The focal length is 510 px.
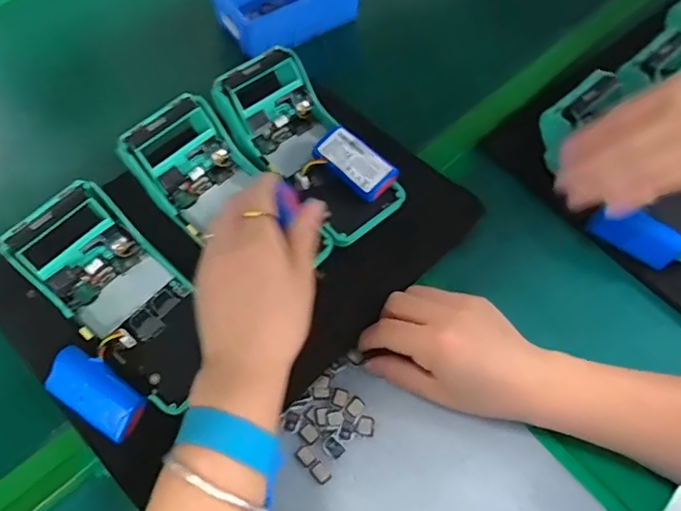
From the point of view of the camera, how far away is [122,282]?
1.262ft

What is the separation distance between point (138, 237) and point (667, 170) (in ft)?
1.27

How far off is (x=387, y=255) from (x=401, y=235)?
2.0 centimetres

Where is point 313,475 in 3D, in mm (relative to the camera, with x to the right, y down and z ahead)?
(-19, 153, 356)

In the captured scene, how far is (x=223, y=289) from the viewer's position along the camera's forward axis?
1.025ft

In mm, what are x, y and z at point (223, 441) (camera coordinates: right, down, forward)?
(-64, 101, 277)

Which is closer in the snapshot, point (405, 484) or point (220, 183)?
point (405, 484)

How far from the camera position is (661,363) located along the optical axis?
430 mm

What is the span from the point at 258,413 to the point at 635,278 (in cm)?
34.1

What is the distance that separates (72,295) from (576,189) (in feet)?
1.30

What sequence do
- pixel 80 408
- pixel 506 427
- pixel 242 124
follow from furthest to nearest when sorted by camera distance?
pixel 242 124 → pixel 506 427 → pixel 80 408

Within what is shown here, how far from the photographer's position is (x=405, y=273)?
450mm

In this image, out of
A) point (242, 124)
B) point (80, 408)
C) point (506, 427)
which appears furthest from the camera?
point (242, 124)

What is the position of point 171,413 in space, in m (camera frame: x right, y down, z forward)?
(-0.111, 0.103, 0.333)

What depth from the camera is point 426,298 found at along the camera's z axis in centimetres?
37.6

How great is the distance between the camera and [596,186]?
1.315 feet

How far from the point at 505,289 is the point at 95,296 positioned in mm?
341

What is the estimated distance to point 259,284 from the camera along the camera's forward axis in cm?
31.3

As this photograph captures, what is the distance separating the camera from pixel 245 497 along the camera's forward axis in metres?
0.27

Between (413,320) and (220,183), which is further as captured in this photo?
(220,183)

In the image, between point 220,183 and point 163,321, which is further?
point 220,183

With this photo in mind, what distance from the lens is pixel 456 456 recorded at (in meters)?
0.37

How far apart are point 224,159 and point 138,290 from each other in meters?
0.13
